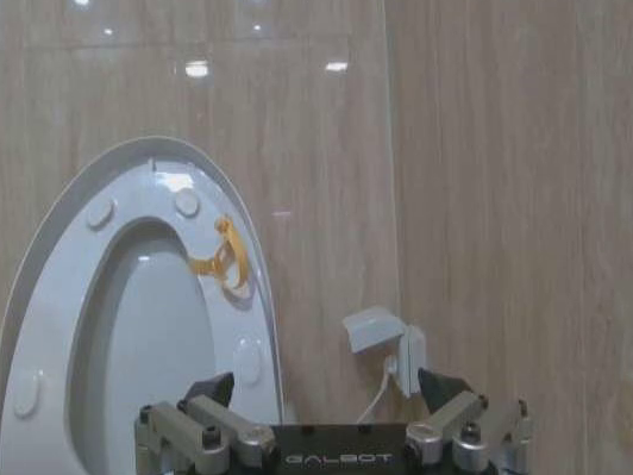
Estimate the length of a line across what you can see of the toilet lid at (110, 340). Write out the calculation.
Actual span ≈ 37.0 cm
Opposite edges: (1, 343), (275, 337)
Span in the image = √((275 - 1)² + (343 - 337)²) = 274 px
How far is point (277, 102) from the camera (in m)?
0.86
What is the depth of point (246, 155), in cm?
86.1
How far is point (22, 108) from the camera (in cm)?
80.3
